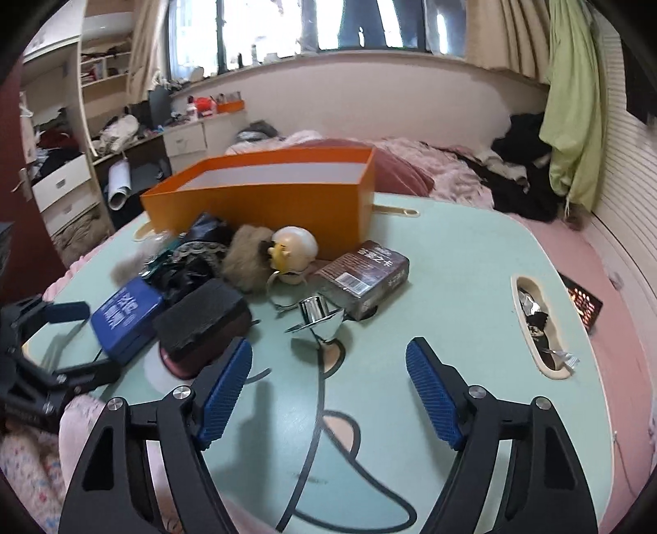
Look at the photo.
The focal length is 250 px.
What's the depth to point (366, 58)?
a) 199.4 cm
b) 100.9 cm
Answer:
b)
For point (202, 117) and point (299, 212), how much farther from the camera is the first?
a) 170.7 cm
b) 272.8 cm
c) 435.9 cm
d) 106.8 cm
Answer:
d)
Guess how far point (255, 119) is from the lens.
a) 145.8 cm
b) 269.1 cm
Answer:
a)
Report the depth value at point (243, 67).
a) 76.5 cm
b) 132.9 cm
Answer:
b)
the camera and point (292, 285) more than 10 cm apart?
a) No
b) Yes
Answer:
b)
